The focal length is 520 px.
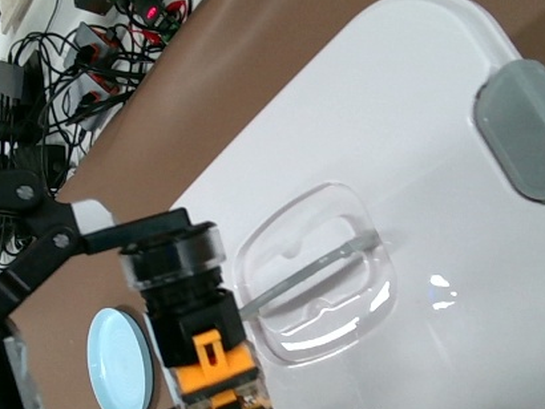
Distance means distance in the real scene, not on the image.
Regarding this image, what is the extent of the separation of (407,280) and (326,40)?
1.013ft

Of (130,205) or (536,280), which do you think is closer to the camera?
(536,280)

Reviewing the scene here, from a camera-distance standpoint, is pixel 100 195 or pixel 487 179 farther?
pixel 100 195

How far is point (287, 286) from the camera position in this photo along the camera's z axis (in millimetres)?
296

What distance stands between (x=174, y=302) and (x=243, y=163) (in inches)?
8.83

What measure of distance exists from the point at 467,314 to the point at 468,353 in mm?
20

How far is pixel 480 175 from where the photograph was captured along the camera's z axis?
255 mm

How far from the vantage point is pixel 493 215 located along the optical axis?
25.0 centimetres

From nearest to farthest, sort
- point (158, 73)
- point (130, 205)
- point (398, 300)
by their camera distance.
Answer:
point (398, 300)
point (158, 73)
point (130, 205)

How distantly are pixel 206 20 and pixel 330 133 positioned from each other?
37.9 cm

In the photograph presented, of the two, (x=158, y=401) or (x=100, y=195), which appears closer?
(x=158, y=401)

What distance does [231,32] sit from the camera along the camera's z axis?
1.983 ft

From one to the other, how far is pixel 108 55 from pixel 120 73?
0.204ft

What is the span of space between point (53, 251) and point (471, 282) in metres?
0.20

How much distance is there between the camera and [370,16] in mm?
300

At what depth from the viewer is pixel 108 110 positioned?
83.1cm

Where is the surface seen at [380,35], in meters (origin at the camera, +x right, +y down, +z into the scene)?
(0.059, -0.093, 0.295)

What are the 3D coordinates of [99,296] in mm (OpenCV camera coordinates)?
(-299, 159, 859)

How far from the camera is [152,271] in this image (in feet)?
0.52

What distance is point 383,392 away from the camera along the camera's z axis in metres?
0.29

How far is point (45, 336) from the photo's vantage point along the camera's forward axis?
1030 mm

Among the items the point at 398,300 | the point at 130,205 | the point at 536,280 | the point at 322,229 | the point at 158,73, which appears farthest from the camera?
the point at 130,205

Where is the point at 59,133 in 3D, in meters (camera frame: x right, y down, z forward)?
(-0.414, -0.138, 0.980)
